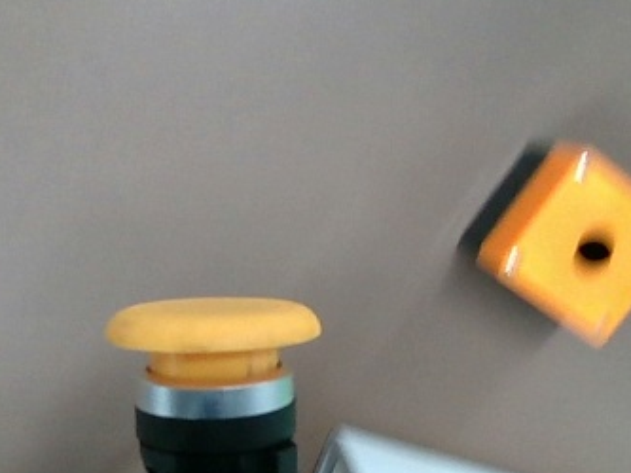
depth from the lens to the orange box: 39 cm
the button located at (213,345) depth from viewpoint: 13 cm
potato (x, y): No potato in view
